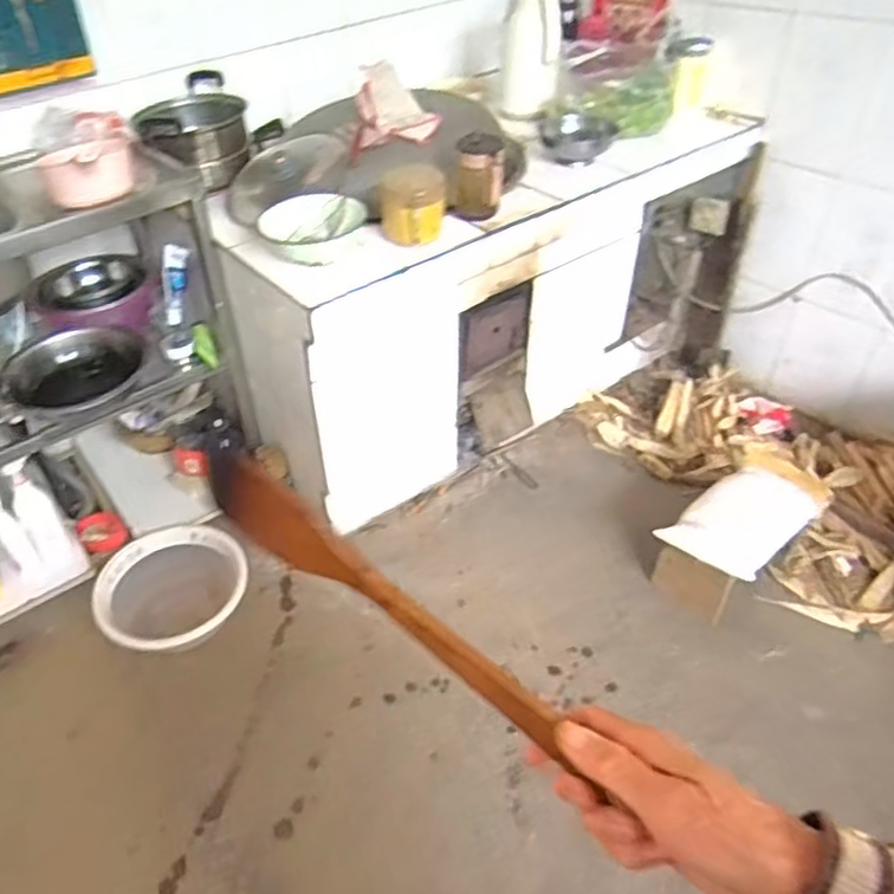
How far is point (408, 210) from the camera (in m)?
1.26
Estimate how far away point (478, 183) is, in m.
1.32
